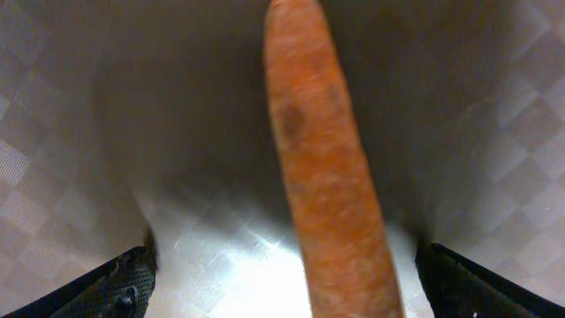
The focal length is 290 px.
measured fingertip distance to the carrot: 4.3 cm
